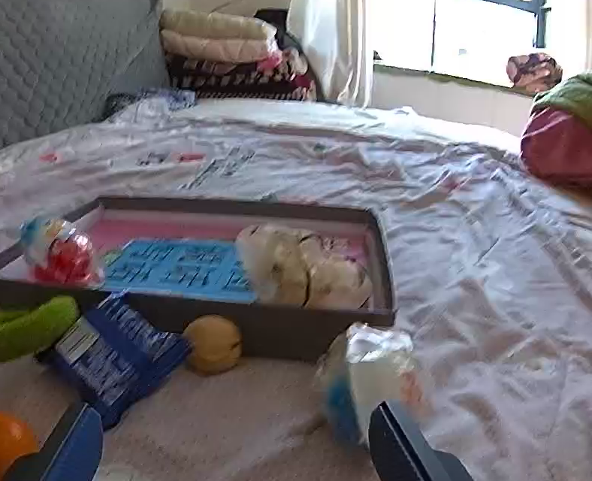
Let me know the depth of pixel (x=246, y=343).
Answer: roughly 26.6 cm
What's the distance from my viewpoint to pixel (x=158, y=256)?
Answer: roughly 39.6 cm
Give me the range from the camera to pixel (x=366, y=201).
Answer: roughly 60.6 cm
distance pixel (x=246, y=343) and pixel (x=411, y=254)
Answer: roughly 23.1 cm
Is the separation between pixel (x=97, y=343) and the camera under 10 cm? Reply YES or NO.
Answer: NO
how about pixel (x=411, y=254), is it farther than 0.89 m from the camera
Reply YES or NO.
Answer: NO
